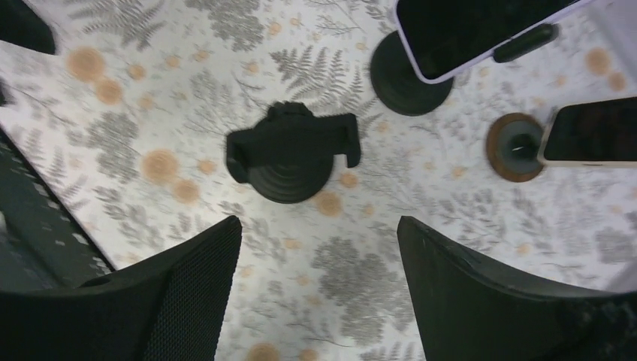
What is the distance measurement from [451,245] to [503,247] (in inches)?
15.29

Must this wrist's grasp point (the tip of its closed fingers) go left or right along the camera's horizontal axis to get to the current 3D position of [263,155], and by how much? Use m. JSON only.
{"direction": "left", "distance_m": 0.034}

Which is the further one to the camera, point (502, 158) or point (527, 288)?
point (502, 158)

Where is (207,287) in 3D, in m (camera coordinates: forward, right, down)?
(0.107, -0.038, 0.034)

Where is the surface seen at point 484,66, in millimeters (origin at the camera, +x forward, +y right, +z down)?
(436, 220, -159)

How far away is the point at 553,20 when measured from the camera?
0.631 ft

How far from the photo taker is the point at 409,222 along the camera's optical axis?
0.137 m

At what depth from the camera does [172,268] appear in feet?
0.279

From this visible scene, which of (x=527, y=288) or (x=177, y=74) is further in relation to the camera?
(x=177, y=74)

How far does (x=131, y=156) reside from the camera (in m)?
0.378

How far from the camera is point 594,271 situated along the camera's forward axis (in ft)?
1.458

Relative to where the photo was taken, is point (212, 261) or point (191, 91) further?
point (191, 91)

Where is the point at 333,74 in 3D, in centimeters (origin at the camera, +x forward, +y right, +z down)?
(41.0, 1.5, -13.8)

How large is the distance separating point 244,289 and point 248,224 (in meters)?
0.078

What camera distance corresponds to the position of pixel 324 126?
0.590ft

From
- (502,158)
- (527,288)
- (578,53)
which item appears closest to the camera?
(527,288)

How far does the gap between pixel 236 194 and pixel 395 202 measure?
198 millimetres

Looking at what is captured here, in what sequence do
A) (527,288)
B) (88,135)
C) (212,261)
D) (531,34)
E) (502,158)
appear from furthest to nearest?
(502,158) → (88,135) → (531,34) → (212,261) → (527,288)

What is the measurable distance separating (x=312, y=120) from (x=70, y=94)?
13.82 inches

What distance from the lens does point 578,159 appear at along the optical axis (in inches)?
12.91

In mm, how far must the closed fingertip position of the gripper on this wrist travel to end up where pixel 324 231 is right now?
256

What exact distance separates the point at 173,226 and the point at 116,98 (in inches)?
6.48

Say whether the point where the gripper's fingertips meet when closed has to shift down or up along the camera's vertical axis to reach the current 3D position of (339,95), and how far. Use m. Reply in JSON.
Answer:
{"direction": "up", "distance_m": 0.131}

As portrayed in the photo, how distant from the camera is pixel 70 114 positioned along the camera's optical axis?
372mm

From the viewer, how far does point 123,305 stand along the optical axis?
62 mm

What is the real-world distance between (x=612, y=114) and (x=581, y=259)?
0.224m

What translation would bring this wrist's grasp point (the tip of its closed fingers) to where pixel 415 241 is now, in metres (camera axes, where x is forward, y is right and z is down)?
(-0.025, 0.037, 0.003)
